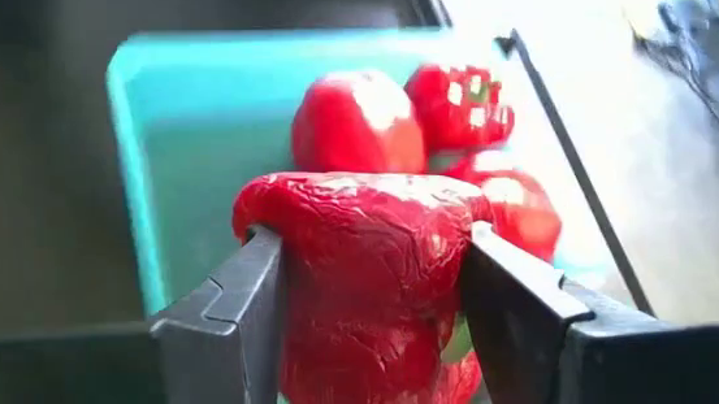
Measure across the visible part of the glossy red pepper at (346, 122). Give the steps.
Real size: about 6.4 cm
Opposite edges: (294, 122), (416, 122)
Size in pixels = 416 - 294 = 122 px
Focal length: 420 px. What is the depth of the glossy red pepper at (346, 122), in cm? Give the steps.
Depth = focal length * real size / size in pixels = 420 * 6.4 / 122 = 22.0 cm
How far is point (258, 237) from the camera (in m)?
0.09
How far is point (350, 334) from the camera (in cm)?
9.0
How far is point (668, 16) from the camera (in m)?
2.53
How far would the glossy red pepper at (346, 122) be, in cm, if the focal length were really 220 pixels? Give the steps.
Depth = focal length * real size / size in pixels = 220 * 6.4 / 122 = 11.5 cm
